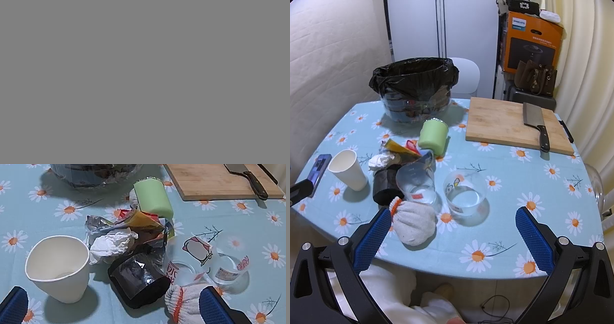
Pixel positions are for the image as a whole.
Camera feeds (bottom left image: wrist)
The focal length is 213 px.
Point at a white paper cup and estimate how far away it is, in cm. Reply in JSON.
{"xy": [58, 268], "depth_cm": 28.7}
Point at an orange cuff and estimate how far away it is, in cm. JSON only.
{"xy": [177, 307], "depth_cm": 25.1}
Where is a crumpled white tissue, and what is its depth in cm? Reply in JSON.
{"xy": [111, 244], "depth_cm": 30.8}
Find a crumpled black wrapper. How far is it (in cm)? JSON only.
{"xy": [138, 278], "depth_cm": 27.3}
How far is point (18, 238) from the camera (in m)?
0.382
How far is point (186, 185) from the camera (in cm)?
47.1
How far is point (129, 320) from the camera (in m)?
0.284
